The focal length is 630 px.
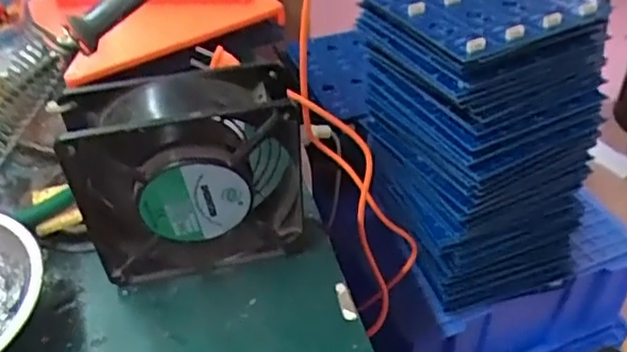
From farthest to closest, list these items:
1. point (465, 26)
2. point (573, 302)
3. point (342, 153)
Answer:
point (573, 302) > point (342, 153) > point (465, 26)

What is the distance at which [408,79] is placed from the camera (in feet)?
2.09

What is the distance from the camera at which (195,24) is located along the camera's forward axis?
1.880 ft

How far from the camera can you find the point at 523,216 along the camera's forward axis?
2.143 ft

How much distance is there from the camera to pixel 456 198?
2.069 feet

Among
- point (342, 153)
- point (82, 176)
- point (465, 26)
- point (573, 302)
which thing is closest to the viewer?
point (82, 176)

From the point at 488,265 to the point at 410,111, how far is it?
0.19 m

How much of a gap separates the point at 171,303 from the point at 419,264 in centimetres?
46.5

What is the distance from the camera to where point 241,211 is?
0.36 m

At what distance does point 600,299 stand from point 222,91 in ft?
2.32

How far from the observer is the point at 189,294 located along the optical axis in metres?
0.37

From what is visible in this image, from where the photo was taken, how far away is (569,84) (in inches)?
22.95

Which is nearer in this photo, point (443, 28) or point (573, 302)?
point (443, 28)

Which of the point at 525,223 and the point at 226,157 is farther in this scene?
the point at 525,223

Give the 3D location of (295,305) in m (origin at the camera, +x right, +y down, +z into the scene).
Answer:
(-0.010, 0.076, 0.368)

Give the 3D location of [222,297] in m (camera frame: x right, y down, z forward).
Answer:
(-0.054, 0.071, 0.370)

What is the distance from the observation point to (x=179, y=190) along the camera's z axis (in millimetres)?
333

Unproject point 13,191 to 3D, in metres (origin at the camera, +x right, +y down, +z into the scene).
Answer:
(-0.200, 0.010, 0.420)

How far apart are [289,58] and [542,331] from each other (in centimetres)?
50.5

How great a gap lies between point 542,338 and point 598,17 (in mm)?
463

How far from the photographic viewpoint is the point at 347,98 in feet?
2.74

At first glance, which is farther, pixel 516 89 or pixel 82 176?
pixel 516 89

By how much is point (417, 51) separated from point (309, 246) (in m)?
0.28
